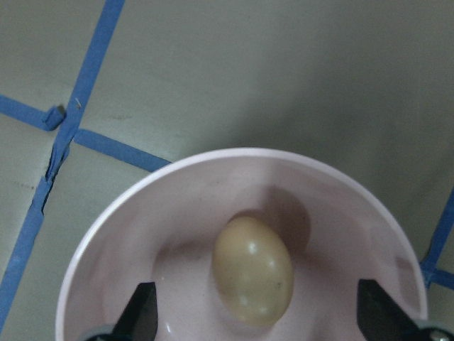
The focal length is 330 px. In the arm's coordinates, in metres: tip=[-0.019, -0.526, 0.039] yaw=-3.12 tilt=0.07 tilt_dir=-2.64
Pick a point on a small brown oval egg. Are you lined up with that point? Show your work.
Small brown oval egg: pixel (251, 271)
Spot straight below the gripper: (252, 285)
Gap right in the picture ≈ -0.001 m
Gap up in the picture ≈ 0.006 m
Picture right, in the arm's axes = (cos(yaw), sin(yaw)) = (cos(-3.12), sin(-3.12)) = (-1.000, -0.022)
Picture up, in the arm's axes = (-sin(yaw), cos(yaw)) = (0.022, -1.000)
Move = gap right · picture right + gap up · picture up = -0.001 · (-1.000, -0.022) + 0.006 · (0.022, -1.000) = (0.001, -0.006) m
Goal = tip + move = (-0.019, -0.526) + (0.001, -0.006) = (-0.018, -0.532) m
Length of the move = √(0.001² + (-0.006)²) = 0.006 m
Lined up (within 0.02 m)? 0.006 < 0.02, so yes
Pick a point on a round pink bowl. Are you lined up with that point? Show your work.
Round pink bowl: pixel (177, 213)
Spot straight below the gripper: (252, 285)
Gap right in the picture ≈ -0.039 m
Gap up in the picture ≈ 0.034 m
Picture right, in the arm's axes = (cos(yaw), sin(yaw)) = (cos(-3.12), sin(-3.12)) = (-1.000, -0.022)
Picture up, in the arm's axes = (-sin(yaw), cos(yaw)) = (0.022, -1.000)
Move = gap right · picture right + gap up · picture up = -0.039 · (-1.000, -0.022) + 0.034 · (0.022, -1.000) = (0.040, -0.033) m
Goal = tip + move = (-0.019, -0.526) + (0.040, -0.033) = (0.021, -0.559) m
Length of the move = √(0.040² + (-0.033)²) = 0.052 m
Lined up (within 0.02 m)? 0.052 ≥ 0.02, so no
